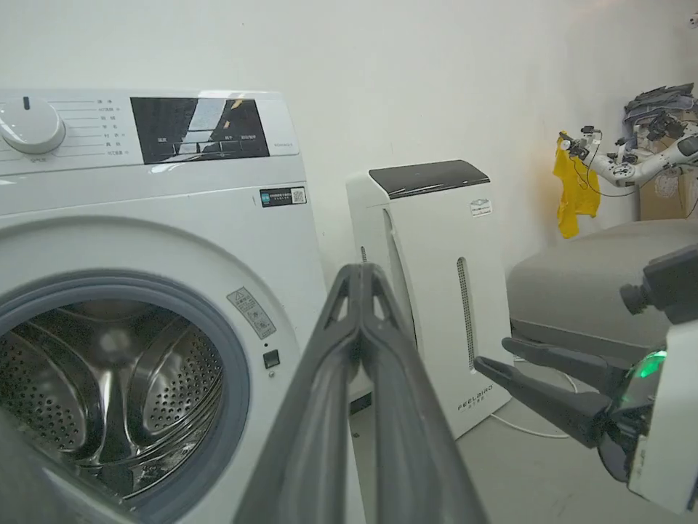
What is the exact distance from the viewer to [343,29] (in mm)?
975

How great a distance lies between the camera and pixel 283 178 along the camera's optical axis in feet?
1.626

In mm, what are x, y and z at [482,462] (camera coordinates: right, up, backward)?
(328, -496, -864)

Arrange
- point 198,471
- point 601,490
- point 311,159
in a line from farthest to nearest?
point 311,159 > point 601,490 > point 198,471

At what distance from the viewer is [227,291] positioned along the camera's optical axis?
481 mm

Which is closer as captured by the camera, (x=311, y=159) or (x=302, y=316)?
(x=302, y=316)

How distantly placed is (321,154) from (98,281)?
729 mm

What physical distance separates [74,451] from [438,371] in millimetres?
721

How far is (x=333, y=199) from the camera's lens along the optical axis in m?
1.069

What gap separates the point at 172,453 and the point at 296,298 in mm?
257

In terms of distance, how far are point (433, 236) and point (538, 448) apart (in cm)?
59.9

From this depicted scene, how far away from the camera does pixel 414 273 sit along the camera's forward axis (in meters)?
0.824

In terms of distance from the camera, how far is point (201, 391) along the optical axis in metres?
0.496

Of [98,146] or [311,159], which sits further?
[311,159]

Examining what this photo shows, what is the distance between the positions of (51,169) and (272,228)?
243 mm

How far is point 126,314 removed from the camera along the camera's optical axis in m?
0.447

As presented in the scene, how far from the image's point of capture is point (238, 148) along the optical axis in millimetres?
471

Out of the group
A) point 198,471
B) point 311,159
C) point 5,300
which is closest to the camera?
point 5,300

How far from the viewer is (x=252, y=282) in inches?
19.45

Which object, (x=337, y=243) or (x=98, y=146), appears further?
(x=337, y=243)

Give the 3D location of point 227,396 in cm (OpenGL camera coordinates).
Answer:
(-16.6, -18.4, -49.7)

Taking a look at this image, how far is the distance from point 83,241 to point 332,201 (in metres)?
0.731

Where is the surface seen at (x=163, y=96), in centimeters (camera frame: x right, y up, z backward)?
(-22.5, 20.1, -43.2)
